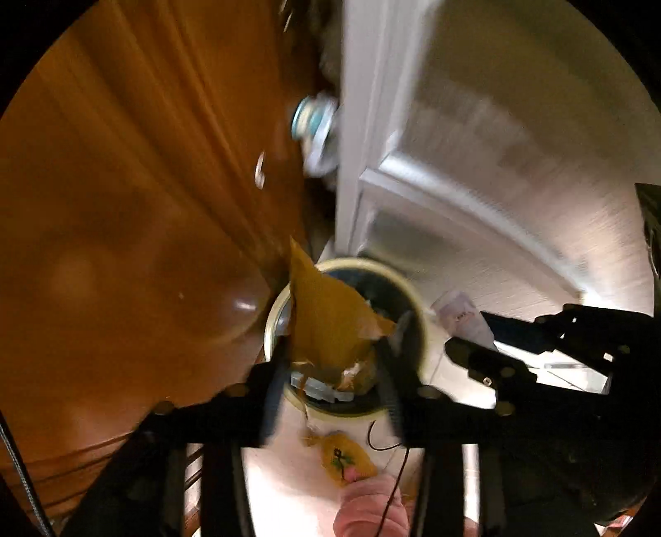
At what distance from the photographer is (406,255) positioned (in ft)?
0.946

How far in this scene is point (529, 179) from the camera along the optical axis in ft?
0.356

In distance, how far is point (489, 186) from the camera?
5.29 inches

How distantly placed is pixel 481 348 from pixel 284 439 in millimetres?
503

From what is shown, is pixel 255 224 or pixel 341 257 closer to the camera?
pixel 255 224

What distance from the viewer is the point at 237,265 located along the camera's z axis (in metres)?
0.205

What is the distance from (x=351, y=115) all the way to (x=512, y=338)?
0.509 ft

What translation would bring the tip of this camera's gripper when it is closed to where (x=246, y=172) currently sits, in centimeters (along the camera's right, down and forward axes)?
(-5.4, -10.6, 2.0)

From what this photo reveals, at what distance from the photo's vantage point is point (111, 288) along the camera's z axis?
0.086 meters

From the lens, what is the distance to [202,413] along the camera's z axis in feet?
0.208

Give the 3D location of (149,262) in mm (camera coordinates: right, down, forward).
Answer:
(-91, -9, 107)

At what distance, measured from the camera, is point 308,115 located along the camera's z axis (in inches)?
6.51

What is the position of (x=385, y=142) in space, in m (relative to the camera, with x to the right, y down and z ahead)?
(0.036, -0.088, 0.143)

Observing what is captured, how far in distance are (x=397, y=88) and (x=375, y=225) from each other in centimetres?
16.0

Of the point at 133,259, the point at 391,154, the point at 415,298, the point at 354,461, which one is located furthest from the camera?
the point at 354,461

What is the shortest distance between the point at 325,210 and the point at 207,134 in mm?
239

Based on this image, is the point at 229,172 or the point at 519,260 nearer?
the point at 229,172

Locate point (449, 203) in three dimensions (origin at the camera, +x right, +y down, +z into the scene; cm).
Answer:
(8.5, -5.4, 16.0)

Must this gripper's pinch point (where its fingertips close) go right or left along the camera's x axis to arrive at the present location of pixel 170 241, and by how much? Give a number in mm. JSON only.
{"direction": "left", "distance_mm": 85}

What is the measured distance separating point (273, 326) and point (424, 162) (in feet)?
0.852

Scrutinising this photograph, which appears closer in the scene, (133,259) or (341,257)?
(133,259)

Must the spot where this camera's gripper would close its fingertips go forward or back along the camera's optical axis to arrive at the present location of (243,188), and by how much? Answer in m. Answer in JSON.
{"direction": "forward", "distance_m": 0.028}

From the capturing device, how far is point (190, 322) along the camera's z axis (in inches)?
6.74

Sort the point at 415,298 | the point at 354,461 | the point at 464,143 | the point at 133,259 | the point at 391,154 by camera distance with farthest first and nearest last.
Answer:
the point at 354,461 > the point at 415,298 > the point at 391,154 > the point at 464,143 > the point at 133,259

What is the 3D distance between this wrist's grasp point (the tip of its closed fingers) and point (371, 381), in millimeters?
295

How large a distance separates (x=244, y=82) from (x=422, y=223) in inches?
6.54

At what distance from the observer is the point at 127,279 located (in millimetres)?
95
